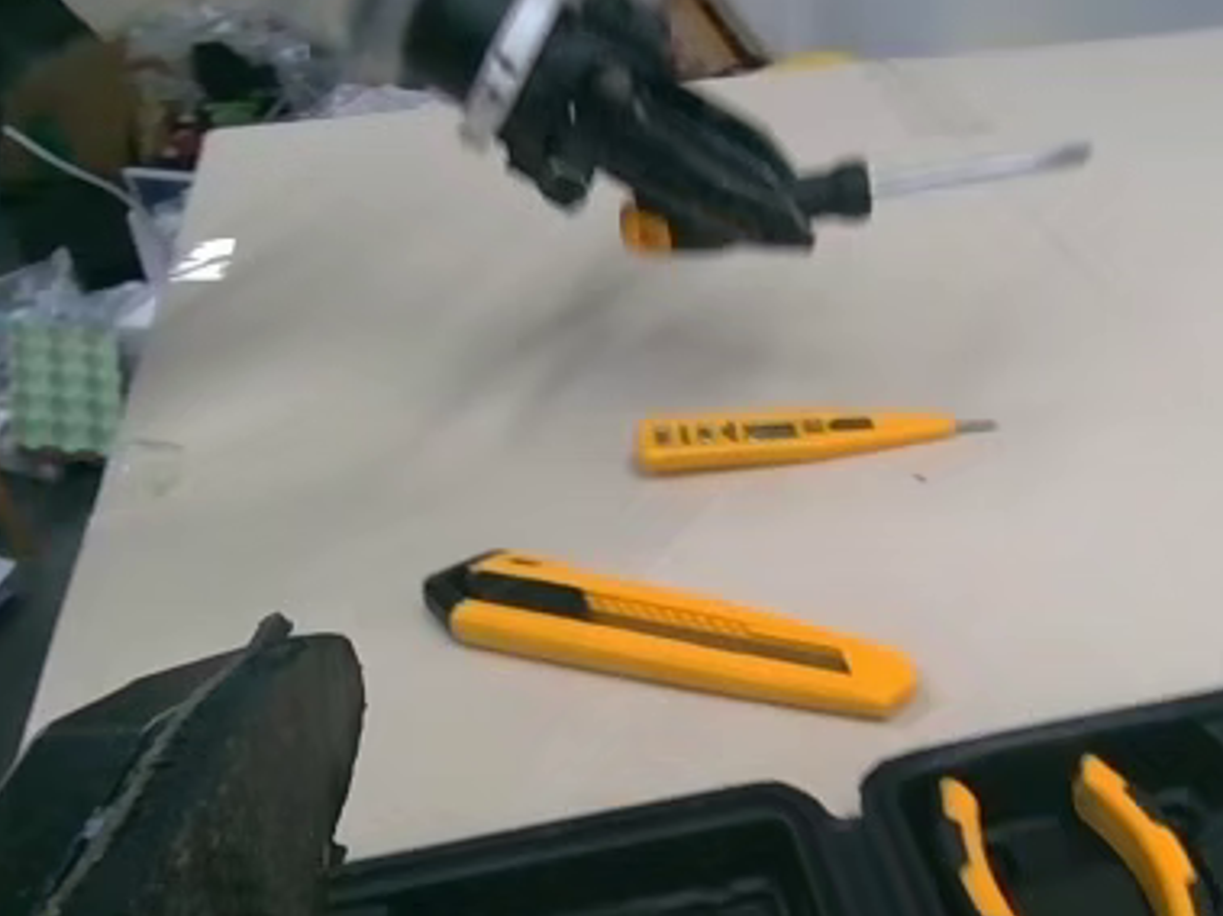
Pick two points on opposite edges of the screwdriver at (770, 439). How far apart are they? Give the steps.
Actual span ≈ 10.9 cm
Edges: (636, 444), (968, 433)
Apparent span = √((968 - 636)² + (444 - 433)²) = 332 px
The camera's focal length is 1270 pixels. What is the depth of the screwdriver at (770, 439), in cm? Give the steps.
Distance = focal length × actual span / apparent span = 1270 × 10.9 / 332 = 41.7 cm
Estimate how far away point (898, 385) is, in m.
0.441
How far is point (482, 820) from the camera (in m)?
0.297
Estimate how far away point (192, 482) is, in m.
0.412
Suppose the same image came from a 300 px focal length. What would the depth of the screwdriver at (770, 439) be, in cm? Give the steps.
Distance = focal length × actual span / apparent span = 300 × 10.9 / 332 = 9.8 cm
